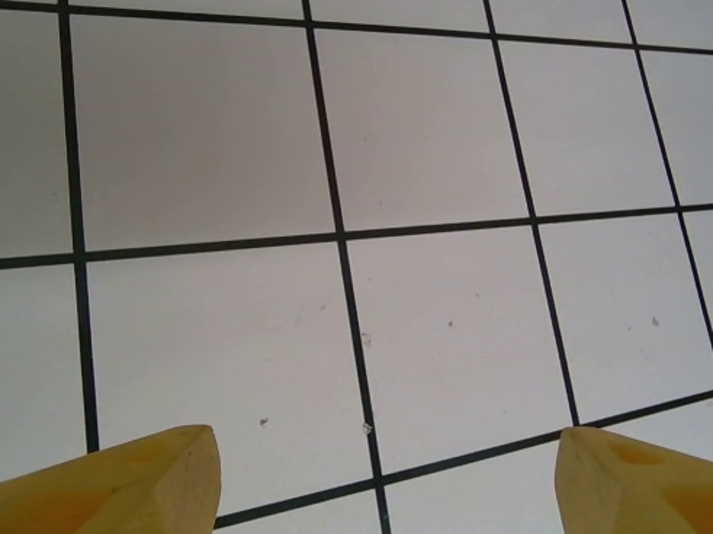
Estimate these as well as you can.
Q1. Say how far the surface at (116, 169) is from the surface at (343, 370). In millimeters, please. Roughly is fine.
A1. 117

Q2. the depth at the surface at (343, 370)? In millimeters, please. Roughly is fine.
A2. 233

Q3. Please give distance of the surface at (607, 125) from the surface at (74, 436). In millimeters, please. Roughly is fine.
A3. 290

